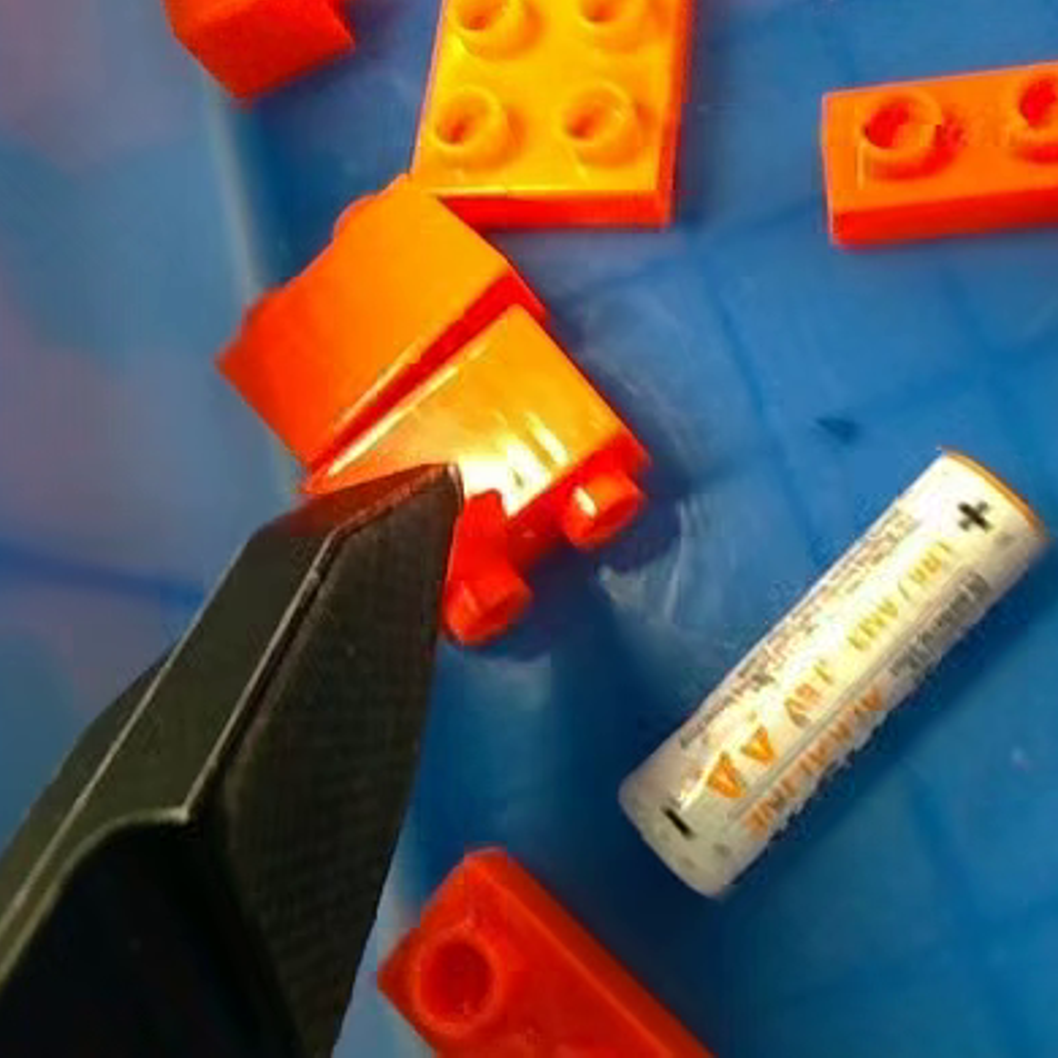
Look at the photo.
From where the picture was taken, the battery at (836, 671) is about 11 cm away.
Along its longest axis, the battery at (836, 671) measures 5 cm.
